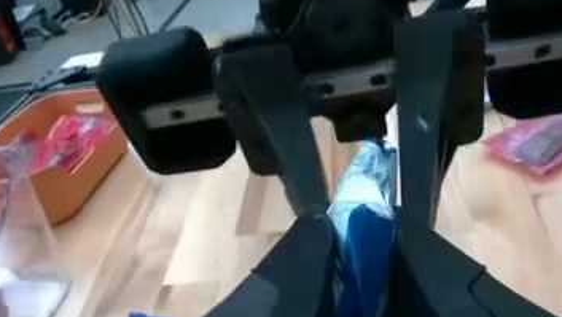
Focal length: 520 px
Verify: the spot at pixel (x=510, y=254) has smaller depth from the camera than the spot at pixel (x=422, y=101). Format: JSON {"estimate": false}
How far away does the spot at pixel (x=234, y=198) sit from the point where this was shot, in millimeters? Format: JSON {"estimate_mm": 436}
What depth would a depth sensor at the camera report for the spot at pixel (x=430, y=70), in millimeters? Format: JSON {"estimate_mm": 161}
